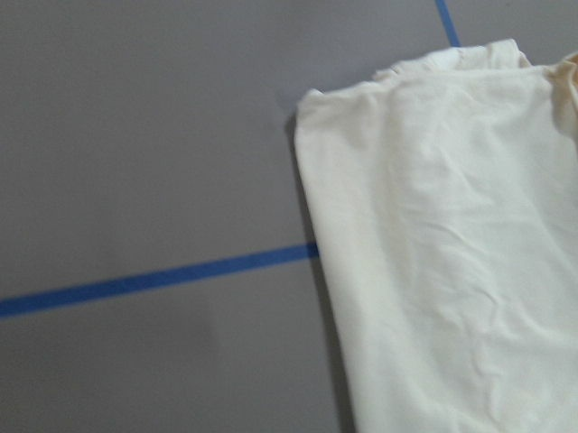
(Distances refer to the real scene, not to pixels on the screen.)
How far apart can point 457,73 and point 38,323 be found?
32.3 centimetres

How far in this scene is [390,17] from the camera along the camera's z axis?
320 mm

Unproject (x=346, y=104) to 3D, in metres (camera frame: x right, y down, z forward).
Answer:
(0.039, -0.079, 0.289)

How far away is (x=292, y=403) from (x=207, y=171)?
0.141m

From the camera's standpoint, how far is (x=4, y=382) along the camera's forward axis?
0.199m

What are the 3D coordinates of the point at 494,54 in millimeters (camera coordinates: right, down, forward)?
(167, -134, 342)

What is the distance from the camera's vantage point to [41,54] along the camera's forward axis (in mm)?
239

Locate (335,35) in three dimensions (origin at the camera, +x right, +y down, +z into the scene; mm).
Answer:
(33, -132, 302)

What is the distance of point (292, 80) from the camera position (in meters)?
0.282

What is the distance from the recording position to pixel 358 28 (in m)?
0.310

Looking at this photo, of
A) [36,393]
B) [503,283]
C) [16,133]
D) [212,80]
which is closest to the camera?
[36,393]

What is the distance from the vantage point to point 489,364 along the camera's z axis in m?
0.265

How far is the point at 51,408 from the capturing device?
0.202m

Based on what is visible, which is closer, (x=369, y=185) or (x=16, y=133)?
(x=16, y=133)

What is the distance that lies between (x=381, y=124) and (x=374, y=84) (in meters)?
0.032

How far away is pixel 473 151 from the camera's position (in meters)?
0.309

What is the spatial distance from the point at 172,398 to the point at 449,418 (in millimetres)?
160

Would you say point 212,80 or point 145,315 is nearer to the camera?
point 145,315

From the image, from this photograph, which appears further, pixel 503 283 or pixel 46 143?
pixel 503 283

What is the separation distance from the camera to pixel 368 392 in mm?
241

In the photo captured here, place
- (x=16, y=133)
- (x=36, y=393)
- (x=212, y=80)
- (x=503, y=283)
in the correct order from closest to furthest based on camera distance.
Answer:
(x=36, y=393) → (x=16, y=133) → (x=212, y=80) → (x=503, y=283)

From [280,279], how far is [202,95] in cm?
12.4

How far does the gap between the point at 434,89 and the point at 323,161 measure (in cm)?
10.9
